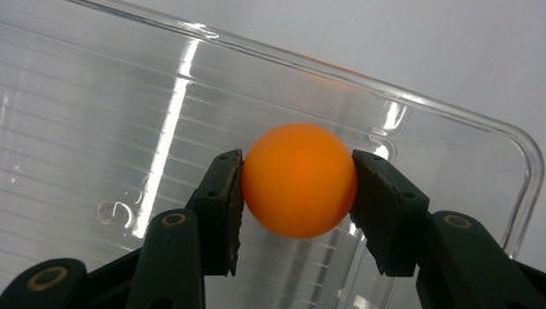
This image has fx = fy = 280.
[request] What's the 3D distance the spot at (367,166) to the spot at (225,182)?
[reply] 4.3 centimeters
[request] How much is the distance from the spot at (67,135) to the spot at (182,259)?
[reply] 13.8 centimeters
[request] I'd like to know which is nearer the camera: the spot at (367,166) or the spot at (255,89).
[reply] the spot at (367,166)
[request] Looking at this photo, is the spot at (182,259) farther from the camera than the spot at (452,50)?
[reply] no
[request] Of the spot at (225,182) and the spot at (122,63), which one is farther from the camera?
[reply] the spot at (122,63)
